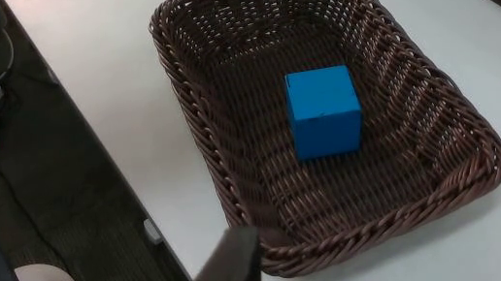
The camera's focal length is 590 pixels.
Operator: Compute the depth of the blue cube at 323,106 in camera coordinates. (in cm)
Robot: Roughly 44.4 centimeters.
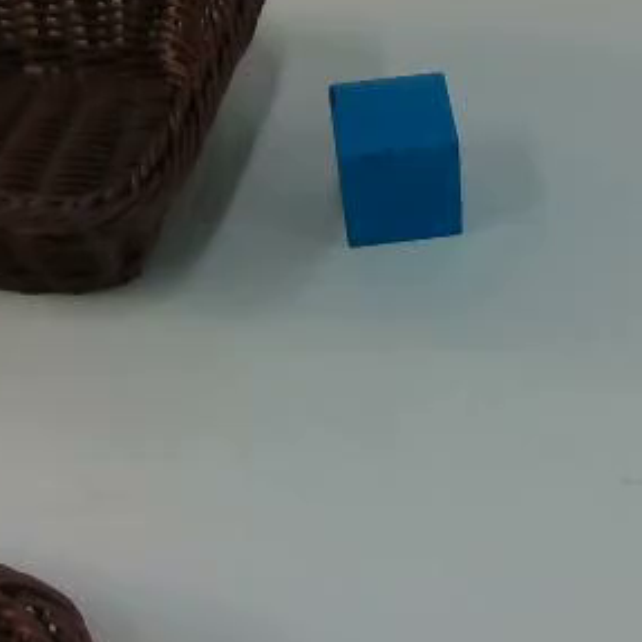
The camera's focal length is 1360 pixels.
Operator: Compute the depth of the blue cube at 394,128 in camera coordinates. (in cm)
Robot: Roughly 55.5 centimeters.
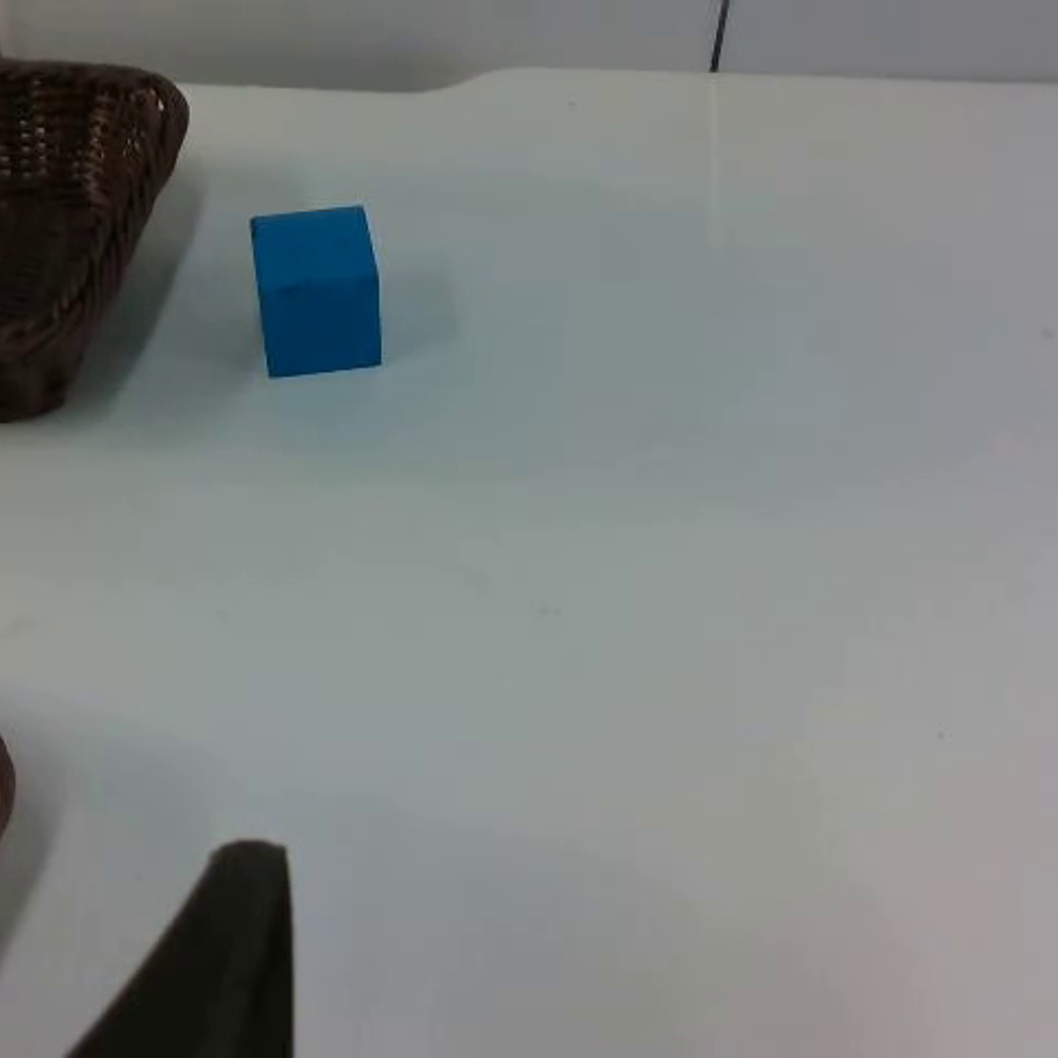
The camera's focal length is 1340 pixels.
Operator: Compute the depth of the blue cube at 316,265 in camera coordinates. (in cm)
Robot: Roughly 55.2 centimeters.
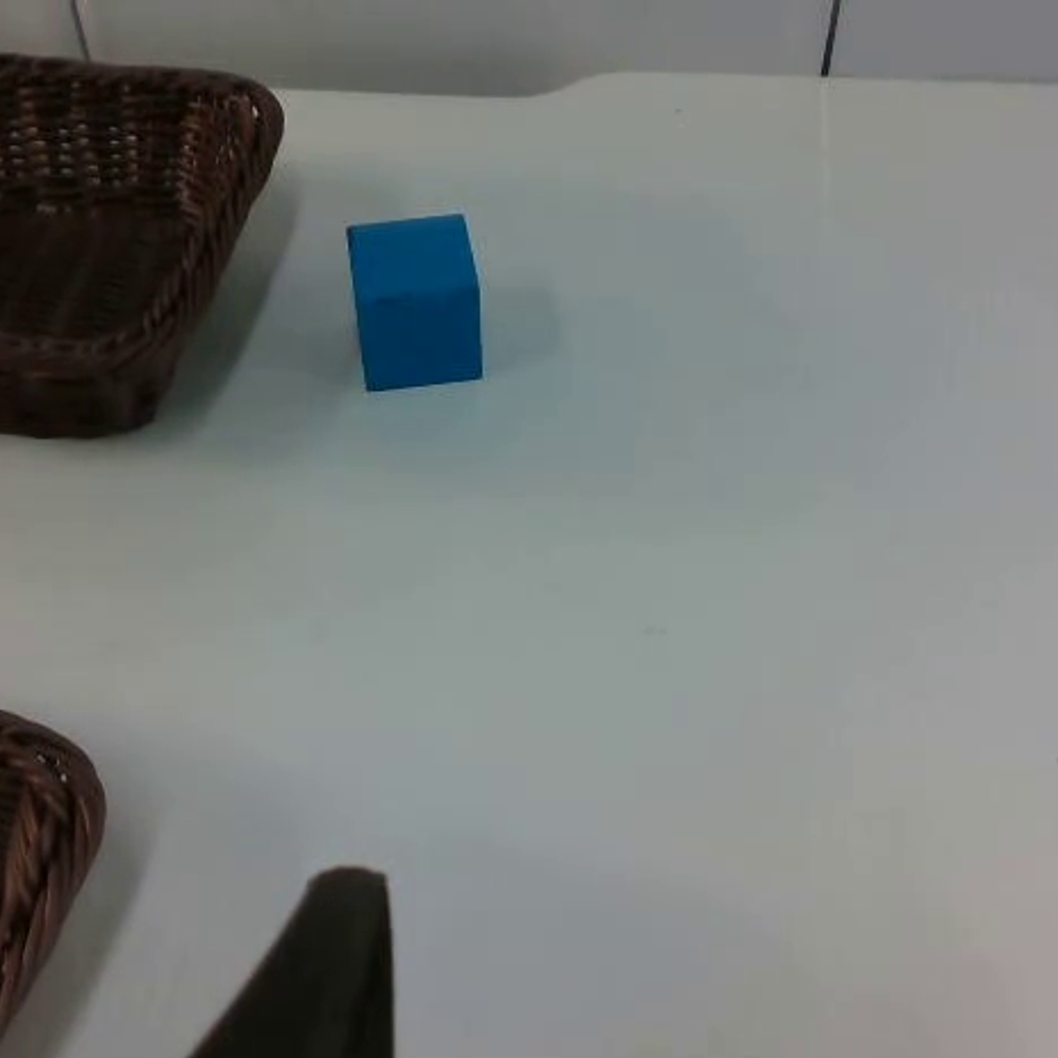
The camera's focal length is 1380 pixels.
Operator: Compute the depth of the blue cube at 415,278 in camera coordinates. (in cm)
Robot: Roughly 55.1 centimeters.
